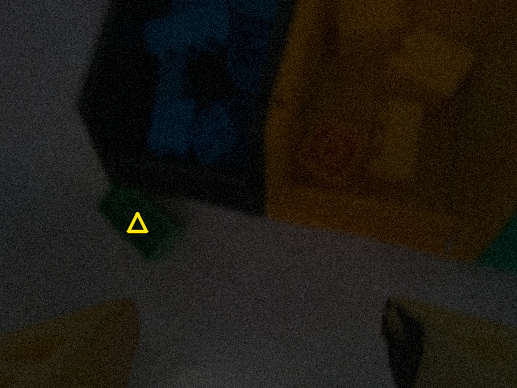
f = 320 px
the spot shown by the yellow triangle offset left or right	Left 8.9 centimetres
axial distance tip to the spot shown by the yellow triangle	13.4 centimetres
